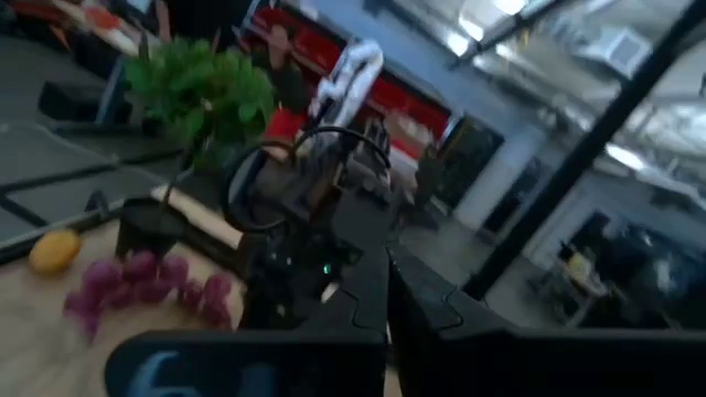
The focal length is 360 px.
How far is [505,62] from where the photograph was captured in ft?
15.226

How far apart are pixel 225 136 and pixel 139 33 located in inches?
107.51

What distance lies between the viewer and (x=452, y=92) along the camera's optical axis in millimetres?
4824

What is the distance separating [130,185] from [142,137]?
37.54 inches

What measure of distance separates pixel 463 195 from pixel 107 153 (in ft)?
13.936

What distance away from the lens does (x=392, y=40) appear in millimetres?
4758

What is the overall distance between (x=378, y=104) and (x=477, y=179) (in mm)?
1743

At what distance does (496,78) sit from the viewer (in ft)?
15.442

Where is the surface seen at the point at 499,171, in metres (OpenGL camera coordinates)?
(2.008, 0.424, -4.965)

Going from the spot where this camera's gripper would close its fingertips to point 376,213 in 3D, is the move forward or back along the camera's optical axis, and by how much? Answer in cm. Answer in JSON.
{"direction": "forward", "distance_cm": 25.4}

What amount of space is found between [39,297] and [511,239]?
79.8cm

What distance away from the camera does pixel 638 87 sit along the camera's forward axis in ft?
2.000

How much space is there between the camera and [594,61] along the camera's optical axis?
3.563 m

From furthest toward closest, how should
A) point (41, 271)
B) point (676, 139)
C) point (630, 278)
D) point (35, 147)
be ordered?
point (630, 278) → point (676, 139) → point (35, 147) → point (41, 271)

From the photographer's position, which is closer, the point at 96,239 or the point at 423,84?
the point at 96,239

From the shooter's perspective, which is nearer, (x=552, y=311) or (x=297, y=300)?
(x=297, y=300)

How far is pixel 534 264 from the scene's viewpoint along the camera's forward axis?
531.2 cm

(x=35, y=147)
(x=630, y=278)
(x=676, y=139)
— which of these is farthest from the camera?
(x=630, y=278)

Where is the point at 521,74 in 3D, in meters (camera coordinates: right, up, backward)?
(2.179, 1.672, -4.653)

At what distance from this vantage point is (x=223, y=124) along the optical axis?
22.79 inches

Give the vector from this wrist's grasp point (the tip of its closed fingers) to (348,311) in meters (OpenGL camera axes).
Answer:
(-0.011, -0.001, 0.044)

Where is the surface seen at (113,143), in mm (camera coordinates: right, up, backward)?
(-1914, 459, -2798)

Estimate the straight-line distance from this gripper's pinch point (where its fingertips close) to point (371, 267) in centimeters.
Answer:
2.4

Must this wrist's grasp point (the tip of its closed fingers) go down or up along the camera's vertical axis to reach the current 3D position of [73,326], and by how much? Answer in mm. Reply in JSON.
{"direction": "down", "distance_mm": 147}

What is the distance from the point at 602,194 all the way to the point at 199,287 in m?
5.547

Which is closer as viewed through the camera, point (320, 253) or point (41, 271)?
point (320, 253)

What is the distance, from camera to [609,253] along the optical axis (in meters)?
4.648
